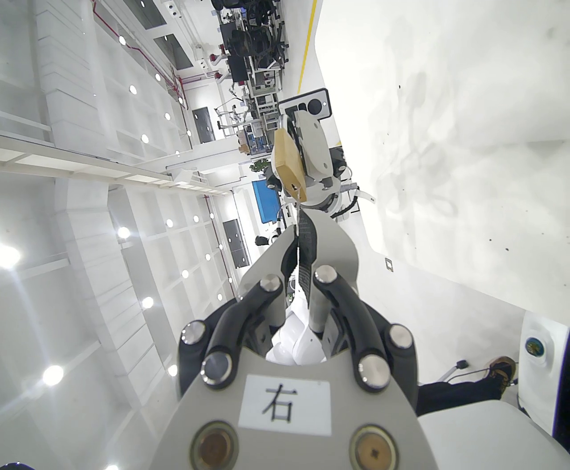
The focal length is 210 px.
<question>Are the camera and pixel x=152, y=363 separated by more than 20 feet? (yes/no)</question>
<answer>no</answer>
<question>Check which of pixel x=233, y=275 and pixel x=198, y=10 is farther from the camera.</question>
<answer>pixel x=233, y=275</answer>
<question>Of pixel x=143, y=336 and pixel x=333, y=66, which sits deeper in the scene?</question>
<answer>pixel x=143, y=336</answer>
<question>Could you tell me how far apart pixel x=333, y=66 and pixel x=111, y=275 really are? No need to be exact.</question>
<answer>14 feet</answer>
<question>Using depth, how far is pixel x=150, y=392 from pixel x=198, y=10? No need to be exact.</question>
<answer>24 feet</answer>
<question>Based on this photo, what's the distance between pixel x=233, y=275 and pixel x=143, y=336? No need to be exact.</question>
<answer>11 feet</answer>
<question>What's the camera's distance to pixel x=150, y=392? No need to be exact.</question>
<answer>10 feet</answer>
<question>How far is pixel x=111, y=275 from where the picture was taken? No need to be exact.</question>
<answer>10 feet</answer>
